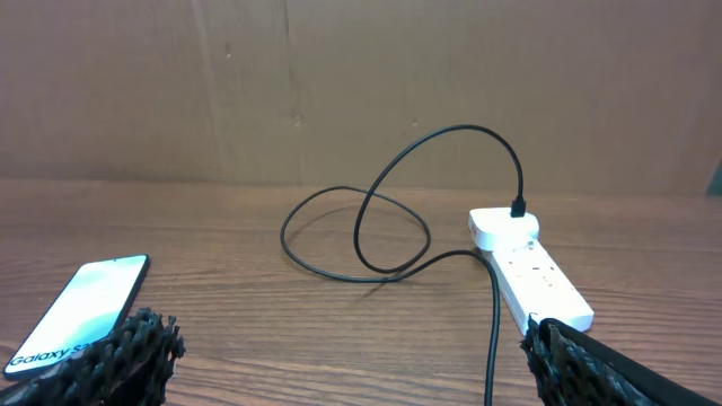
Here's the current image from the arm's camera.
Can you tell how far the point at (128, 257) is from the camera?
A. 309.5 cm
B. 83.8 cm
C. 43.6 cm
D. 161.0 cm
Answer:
C
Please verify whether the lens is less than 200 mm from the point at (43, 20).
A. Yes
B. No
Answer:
B
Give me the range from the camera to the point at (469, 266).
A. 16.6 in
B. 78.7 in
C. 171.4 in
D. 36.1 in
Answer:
A
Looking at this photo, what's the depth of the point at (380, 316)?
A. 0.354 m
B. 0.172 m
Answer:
A
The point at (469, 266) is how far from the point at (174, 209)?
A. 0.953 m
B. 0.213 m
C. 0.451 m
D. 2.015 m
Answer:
C
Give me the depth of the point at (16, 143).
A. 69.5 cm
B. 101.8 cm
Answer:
A
